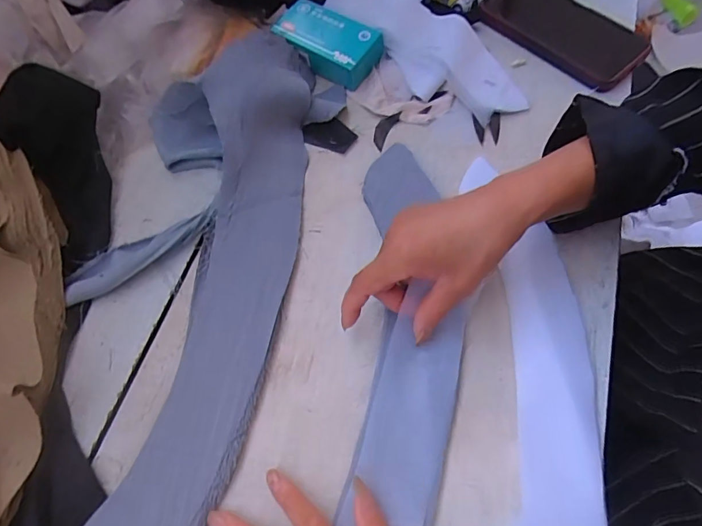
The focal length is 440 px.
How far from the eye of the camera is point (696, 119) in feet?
0.964

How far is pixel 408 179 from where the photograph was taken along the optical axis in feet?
1.317

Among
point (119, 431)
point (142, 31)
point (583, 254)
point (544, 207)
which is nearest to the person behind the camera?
point (544, 207)

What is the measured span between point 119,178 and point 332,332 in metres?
0.255

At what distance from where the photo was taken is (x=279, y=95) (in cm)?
42.0

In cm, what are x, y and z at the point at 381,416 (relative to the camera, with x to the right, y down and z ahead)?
(2.1, 10.8, 30.7)

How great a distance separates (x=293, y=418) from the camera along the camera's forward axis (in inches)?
12.45

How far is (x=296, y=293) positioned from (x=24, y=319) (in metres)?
0.204

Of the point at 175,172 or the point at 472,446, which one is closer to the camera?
the point at 472,446

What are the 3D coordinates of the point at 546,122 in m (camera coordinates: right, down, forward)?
(0.184, -0.131, 0.417)

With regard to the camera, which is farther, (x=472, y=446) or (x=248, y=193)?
(x=248, y=193)

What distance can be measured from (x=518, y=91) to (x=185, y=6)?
0.322m

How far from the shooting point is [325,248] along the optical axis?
379 millimetres

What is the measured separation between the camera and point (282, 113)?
1.375ft

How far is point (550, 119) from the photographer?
0.419m

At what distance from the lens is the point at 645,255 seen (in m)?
0.455

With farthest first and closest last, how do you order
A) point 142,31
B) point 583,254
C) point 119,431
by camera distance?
1. point 142,31
2. point 583,254
3. point 119,431

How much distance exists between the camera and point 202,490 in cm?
28.9

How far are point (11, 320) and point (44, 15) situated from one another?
0.274m

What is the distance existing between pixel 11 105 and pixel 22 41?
77 millimetres

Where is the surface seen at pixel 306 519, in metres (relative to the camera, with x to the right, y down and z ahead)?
(-0.028, 0.161, 0.272)

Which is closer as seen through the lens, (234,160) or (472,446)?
(472,446)

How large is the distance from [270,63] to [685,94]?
342 millimetres
